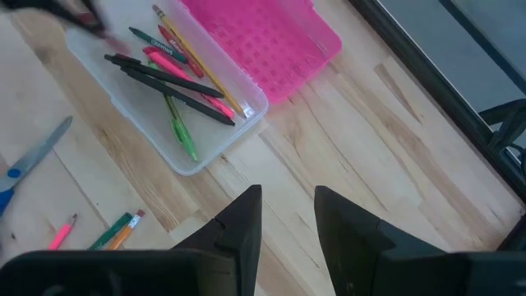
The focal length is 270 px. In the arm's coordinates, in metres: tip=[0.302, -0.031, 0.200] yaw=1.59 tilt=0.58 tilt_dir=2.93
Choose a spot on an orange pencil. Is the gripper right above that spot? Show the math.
Orange pencil: at (119, 239)
Going straight down, the gripper lands at: (246, 201)
Error right in the picture ≈ -0.137 m
Error up in the picture ≈ -0.040 m
Picture right, in the arm's axes = (cos(yaw), sin(yaw)) = (cos(1.59), sin(1.59)) = (-0.019, 1.000)
Picture up, in the arm's axes = (-sin(yaw), cos(yaw)) = (-1.000, -0.019)
Move = error right · picture right + error up · picture up = -0.137 · (-0.019, 1.000) + (-0.040) · (-1.000, -0.019) = (0.043, -0.136) m
Target = tip + move = (0.302, -0.031) + (0.043, -0.136) = (0.345, -0.167) m
Distance to move = √(0.043² + (-0.136)²) = 0.143 m
Lined up (within 0.02 m)? 0.143 ≥ 0.02, so no
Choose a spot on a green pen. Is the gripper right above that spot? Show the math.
Green pen: at (179, 130)
Going straight down, the gripper lands at: (246, 201)
Error right in the picture ≈ -0.080 m
Error up in the picture ≈ 0.083 m
Picture right, in the arm's axes = (cos(yaw), sin(yaw)) = (cos(1.59), sin(1.59)) = (-0.019, 1.000)
Picture up, in the arm's axes = (-sin(yaw), cos(yaw)) = (-1.000, -0.019)
Move = error right · picture right + error up · picture up = -0.080 · (-0.019, 1.000) + 0.083 · (-1.000, -0.019) = (-0.081, -0.082) m
Target = tip + move = (0.302, -0.031) + (-0.081, -0.082) = (0.221, -0.113) m
Distance to move = √((-0.081)² + (-0.082)²) = 0.115 m
Lined up (within 0.02 m)? 0.115 ≥ 0.02, so no
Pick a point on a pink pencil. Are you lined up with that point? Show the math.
Pink pencil: at (66, 228)
Going straight down, the gripper lands at: (246, 201)
Error right in the picture ≈ -0.192 m
Error up in the picture ≈ -0.029 m
Picture right, in the arm's axes = (cos(yaw), sin(yaw)) = (cos(1.59), sin(1.59)) = (-0.019, 1.000)
Picture up, in the arm's axes = (-sin(yaw), cos(yaw)) = (-1.000, -0.019)
Move = error right · picture right + error up · picture up = -0.192 · (-0.019, 1.000) + (-0.029) · (-1.000, -0.019) = (0.033, -0.191) m
Target = tip + move = (0.302, -0.031) + (0.033, -0.191) = (0.335, -0.222) m
Distance to move = √(0.033² + (-0.191)²) = 0.194 m
Lined up (within 0.02 m)? 0.194 ≥ 0.02, so no
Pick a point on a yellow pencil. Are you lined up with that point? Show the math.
Yellow pencil: at (233, 102)
Going straight down, the gripper lands at: (246, 201)
Error right in the picture ≈ -0.019 m
Error up in the picture ≈ 0.122 m
Picture right, in the arm's axes = (cos(yaw), sin(yaw)) = (cos(1.59), sin(1.59)) = (-0.019, 1.000)
Picture up, in the arm's axes = (-sin(yaw), cos(yaw)) = (-1.000, -0.019)
Move = error right · picture right + error up · picture up = -0.019 · (-0.019, 1.000) + 0.122 · (-1.000, -0.019) = (-0.122, -0.021) m
Target = tip + move = (0.302, -0.031) + (-0.122, -0.021) = (0.180, -0.052) m
Distance to move = √((-0.122)² + (-0.021)²) = 0.124 m
Lined up (within 0.02 m)? 0.124 ≥ 0.02, so no
